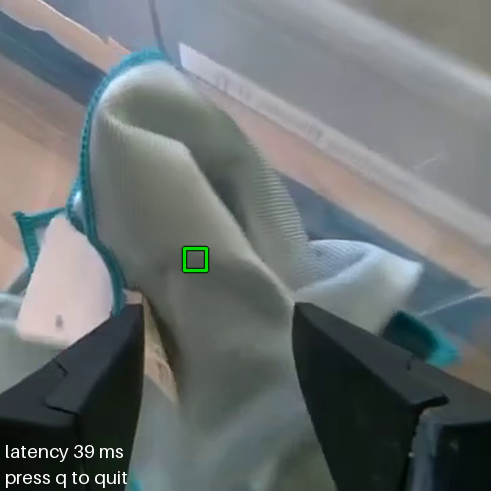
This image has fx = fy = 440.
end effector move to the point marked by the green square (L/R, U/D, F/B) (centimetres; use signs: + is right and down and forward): -0.7, -0.9, 1.8
